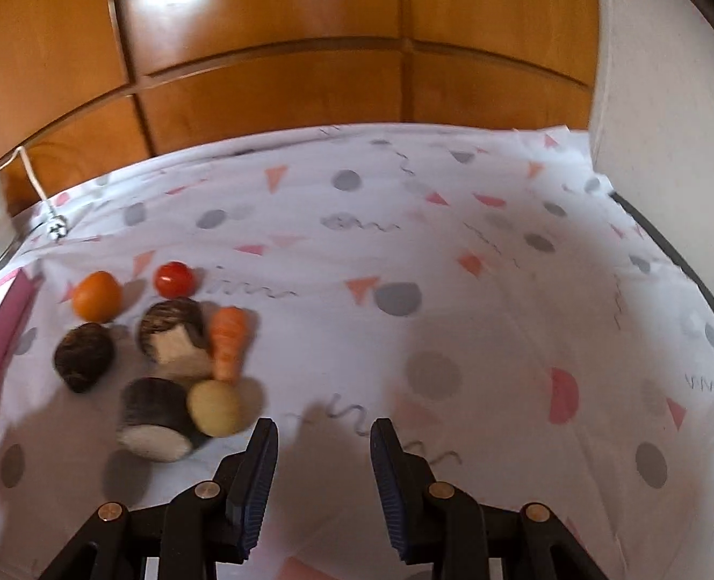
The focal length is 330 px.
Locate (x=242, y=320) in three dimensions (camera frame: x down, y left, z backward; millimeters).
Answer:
(16, 64, -176)

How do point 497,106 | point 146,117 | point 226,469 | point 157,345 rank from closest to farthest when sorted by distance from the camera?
1. point 226,469
2. point 157,345
3. point 146,117
4. point 497,106

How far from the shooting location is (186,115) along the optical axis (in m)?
0.387

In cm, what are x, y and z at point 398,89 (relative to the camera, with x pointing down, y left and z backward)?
(-29.8, -6.7, -42.1)

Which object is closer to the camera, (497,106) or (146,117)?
(146,117)

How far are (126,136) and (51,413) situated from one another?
430 millimetres

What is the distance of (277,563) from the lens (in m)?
0.091

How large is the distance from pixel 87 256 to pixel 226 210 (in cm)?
15.6

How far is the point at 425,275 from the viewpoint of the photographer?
0.226 meters

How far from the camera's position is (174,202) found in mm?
304

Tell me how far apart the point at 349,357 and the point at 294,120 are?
0.393 m

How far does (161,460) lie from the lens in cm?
11.7

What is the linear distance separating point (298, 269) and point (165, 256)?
0.125 metres

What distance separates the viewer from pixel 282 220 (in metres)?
0.287

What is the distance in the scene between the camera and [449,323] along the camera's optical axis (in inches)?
7.54

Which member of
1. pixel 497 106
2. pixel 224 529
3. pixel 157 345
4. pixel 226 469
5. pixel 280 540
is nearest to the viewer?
pixel 224 529

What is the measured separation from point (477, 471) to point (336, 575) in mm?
74

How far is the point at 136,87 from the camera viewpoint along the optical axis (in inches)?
13.24

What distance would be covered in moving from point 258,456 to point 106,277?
19.3 cm

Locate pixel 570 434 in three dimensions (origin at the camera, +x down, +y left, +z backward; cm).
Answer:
(6.8, -11.2, -13.2)

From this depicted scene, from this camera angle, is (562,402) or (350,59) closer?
(562,402)

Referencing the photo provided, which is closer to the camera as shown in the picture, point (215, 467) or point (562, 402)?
point (215, 467)

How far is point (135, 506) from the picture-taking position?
0.100 m
